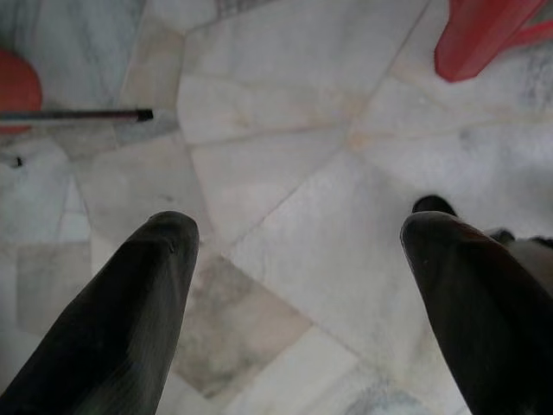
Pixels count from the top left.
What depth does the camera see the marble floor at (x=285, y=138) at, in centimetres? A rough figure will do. I'd estimate 67 centimetres.
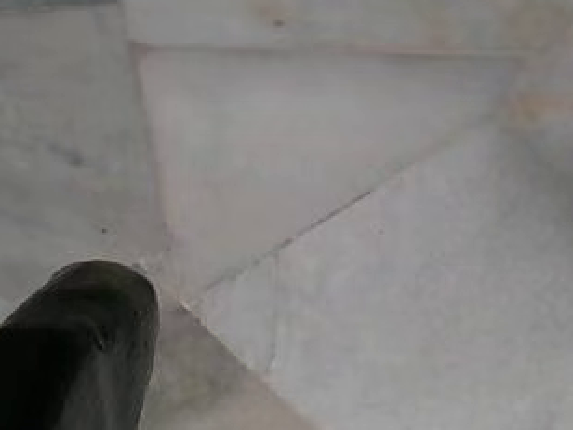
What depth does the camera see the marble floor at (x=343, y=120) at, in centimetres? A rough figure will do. I'd estimate 64 centimetres.
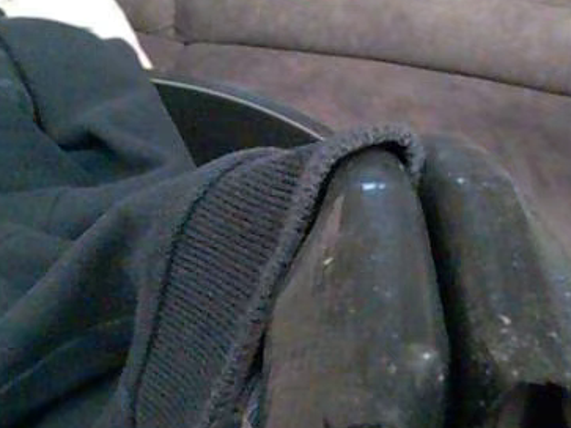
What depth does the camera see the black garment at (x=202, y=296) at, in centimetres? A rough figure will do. I'd estimate 9 centimetres.
